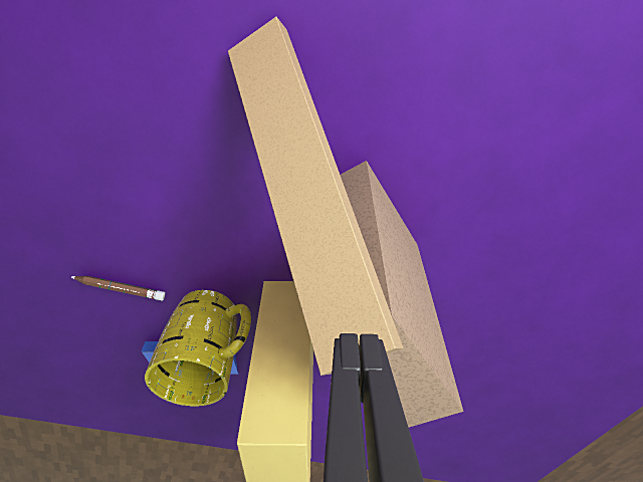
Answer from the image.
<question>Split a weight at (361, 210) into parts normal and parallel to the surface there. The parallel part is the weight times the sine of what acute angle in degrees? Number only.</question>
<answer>90</answer>
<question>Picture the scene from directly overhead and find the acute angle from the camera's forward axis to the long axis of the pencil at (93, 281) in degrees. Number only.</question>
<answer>73</answer>
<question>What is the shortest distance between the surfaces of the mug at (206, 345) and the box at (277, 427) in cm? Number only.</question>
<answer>0.8</answer>
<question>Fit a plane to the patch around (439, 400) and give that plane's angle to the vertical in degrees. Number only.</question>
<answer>90</answer>
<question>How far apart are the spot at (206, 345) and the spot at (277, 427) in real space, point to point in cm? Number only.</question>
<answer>11.5</answer>
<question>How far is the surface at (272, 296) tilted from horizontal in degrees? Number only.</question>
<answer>90</answer>
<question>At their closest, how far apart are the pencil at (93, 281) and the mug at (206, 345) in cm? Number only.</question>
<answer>1.6</answer>
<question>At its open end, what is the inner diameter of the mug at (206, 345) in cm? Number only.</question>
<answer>7.1</answer>
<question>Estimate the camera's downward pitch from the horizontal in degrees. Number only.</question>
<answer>52</answer>
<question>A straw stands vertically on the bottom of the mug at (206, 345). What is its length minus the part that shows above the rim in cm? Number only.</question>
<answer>8.9</answer>
